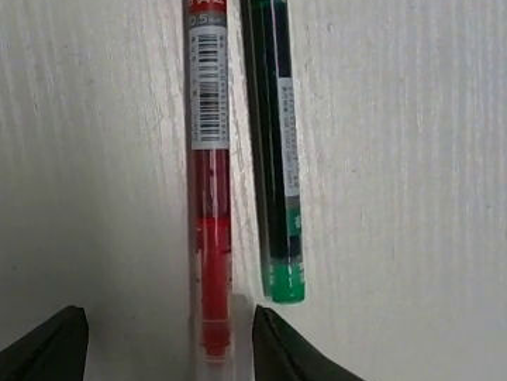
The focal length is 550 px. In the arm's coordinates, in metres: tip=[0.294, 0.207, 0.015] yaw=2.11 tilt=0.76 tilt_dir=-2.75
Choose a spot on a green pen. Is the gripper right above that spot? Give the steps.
Green pen: at (272, 110)
Spot straight below the gripper: (167, 317)
Error right in the image ≈ 0.026 m
Error up in the image ≈ 0.055 m
Image right, in the arm's axes = (cos(yaw), sin(yaw)) = (cos(2.11), sin(2.11)) = (-0.513, 0.858)
Image up, in the arm's axes = (-sin(yaw), cos(yaw)) = (-0.858, -0.513)
Move = error right × image right + error up × image up = 0.026 × (-0.513, 0.858) + 0.055 × (-0.858, -0.513) = (-0.061, -0.006) m
Target = tip + move = (0.294, 0.207) + (-0.061, -0.006) = (0.233, 0.201) m
Length of the move = √((-0.061)² + (-0.006)²) = 0.061 m
Lined up (within 0.02 m)? 0.061 ≥ 0.02, so no
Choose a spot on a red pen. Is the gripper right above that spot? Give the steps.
Red pen: at (209, 124)
Spot straight below the gripper: (167, 317)
Error right in the image ≈ 0.010 m
Error up in the image ≈ 0.051 m
Image right, in the arm's axes = (cos(yaw), sin(yaw)) = (cos(2.11), sin(2.11)) = (-0.513, 0.858)
Image up, in the arm's axes = (-sin(yaw), cos(yaw)) = (-0.858, -0.513)
Move = error right × image right + error up × image up = 0.010 × (-0.513, 0.858) + 0.051 × (-0.858, -0.513) = (-0.049, -0.018) m
Target = tip + move = (0.294, 0.207) + (-0.049, -0.018) = (0.245, 0.189) m
Length of the move = √((-0.049)² + (-0.018)²) = 0.052 m
Lined up (within 0.02 m)? 0.052 ≥ 0.02, so no
